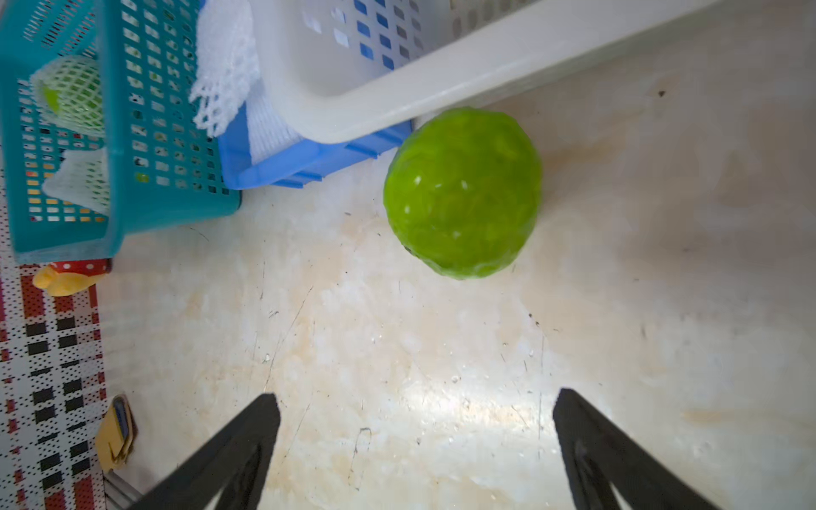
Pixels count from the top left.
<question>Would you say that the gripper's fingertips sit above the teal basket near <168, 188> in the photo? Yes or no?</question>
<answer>No.</answer>
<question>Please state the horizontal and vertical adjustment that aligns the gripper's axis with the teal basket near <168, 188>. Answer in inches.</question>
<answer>7.6 to the left, then 1.1 up</answer>
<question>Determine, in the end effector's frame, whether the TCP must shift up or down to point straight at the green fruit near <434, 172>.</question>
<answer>up</answer>
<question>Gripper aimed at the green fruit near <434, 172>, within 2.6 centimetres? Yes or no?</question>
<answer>No.</answer>
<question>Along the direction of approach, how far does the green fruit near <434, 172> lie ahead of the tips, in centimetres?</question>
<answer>5.3</answer>
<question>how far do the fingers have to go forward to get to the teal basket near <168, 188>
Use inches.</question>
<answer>6.2</answer>
